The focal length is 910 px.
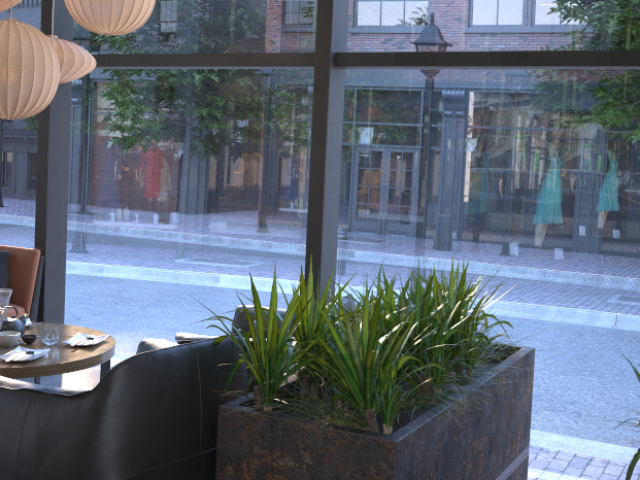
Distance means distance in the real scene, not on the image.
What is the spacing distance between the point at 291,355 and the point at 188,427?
508 millimetres

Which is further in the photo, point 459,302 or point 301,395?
point 459,302

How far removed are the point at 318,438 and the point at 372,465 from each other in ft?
0.69

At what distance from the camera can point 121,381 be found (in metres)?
3.20

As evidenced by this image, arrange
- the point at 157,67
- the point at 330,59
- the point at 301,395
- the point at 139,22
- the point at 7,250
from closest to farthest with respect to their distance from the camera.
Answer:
1. the point at 301,395
2. the point at 139,22
3. the point at 330,59
4. the point at 157,67
5. the point at 7,250

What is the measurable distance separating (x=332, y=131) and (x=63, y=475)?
260 cm

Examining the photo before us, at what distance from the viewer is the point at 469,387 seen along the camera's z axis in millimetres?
3772

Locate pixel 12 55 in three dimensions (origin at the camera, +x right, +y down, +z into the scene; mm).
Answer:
(-1422, -856, 4200)

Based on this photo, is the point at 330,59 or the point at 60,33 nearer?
the point at 330,59

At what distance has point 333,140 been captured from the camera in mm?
5176

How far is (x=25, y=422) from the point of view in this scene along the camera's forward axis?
3.32m

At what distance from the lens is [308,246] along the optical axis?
520 cm

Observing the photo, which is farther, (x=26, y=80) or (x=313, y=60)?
(x=313, y=60)

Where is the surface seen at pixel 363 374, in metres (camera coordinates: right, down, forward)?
(0.15, 0.47, 3.19)

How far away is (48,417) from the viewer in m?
3.27

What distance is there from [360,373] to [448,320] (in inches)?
30.4

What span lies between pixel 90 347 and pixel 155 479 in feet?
5.01

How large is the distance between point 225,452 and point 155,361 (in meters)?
0.42

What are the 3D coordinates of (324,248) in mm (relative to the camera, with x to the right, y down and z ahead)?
(23, 49, 5191)

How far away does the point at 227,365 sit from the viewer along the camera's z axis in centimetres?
357

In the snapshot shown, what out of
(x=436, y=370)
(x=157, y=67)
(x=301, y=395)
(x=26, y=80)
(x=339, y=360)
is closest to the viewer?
(x=339, y=360)

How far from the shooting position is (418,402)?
11.8 feet

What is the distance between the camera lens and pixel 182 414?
336cm
